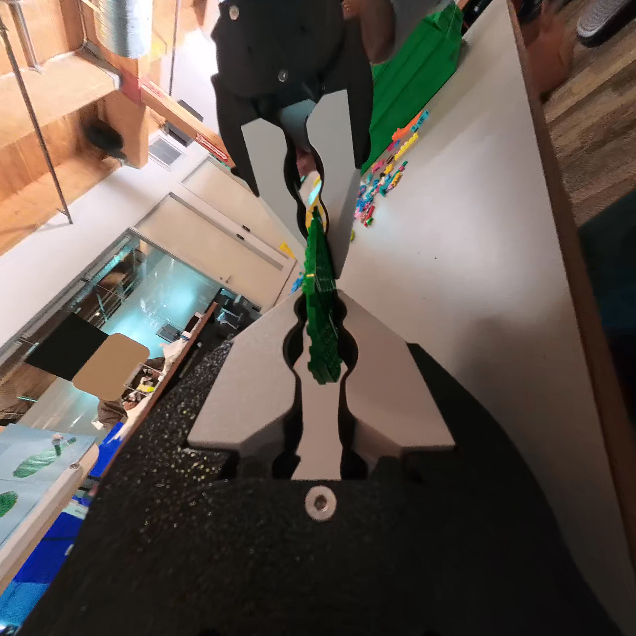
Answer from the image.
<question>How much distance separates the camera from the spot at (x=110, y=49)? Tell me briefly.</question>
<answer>233.6 cm, roughly.</answer>
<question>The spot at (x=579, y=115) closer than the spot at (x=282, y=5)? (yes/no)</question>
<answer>no</answer>
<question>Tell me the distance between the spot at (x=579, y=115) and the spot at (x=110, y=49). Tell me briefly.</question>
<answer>About 350.2 cm.</answer>
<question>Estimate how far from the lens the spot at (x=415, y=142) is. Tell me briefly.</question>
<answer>44.0 cm or so.</answer>
